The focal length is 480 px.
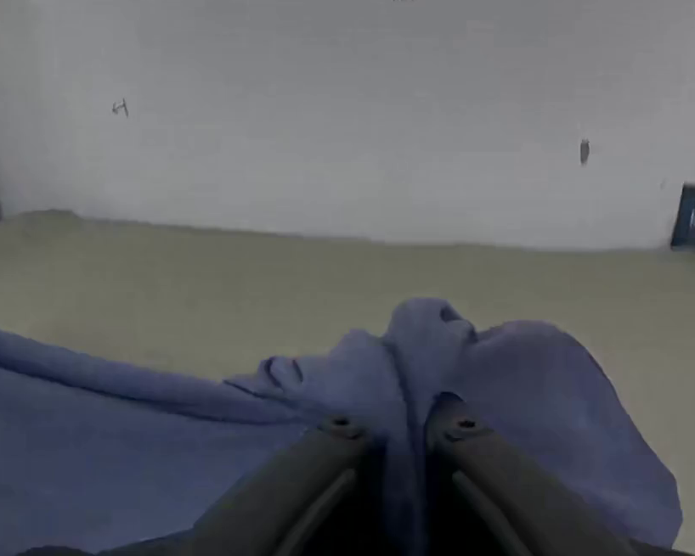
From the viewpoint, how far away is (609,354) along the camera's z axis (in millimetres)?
634

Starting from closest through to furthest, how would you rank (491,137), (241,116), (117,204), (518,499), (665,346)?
1. (518,499)
2. (665,346)
3. (491,137)
4. (241,116)
5. (117,204)

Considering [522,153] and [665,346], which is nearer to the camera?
[665,346]

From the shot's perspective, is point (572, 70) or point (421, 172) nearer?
point (572, 70)

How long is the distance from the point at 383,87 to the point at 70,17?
2.433 feet

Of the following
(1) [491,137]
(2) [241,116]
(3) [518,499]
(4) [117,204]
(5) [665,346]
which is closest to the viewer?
(3) [518,499]

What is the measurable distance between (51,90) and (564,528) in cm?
130.2

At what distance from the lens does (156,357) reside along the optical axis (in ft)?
2.370

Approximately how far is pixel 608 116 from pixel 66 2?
117.2cm

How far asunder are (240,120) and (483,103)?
0.479 m

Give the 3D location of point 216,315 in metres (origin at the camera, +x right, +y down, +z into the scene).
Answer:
(-0.222, 0.067, 0.806)

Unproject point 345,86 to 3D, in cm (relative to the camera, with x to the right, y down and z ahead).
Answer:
(-0.9, -34.7, 83.1)

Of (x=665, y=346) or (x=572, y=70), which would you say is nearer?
(x=665, y=346)

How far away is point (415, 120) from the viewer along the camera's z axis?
2.750ft

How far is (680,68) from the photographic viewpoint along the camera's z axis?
25.80 inches

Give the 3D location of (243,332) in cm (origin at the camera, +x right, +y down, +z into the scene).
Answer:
(-16.5, 8.9, 76.3)

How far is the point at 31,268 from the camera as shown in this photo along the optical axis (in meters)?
0.944

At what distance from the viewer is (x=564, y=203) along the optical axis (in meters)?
0.865

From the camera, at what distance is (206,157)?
38.98 inches

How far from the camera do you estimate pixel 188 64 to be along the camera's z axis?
2.878 feet

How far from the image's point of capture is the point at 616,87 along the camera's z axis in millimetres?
711

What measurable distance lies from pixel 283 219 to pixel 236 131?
0.212m
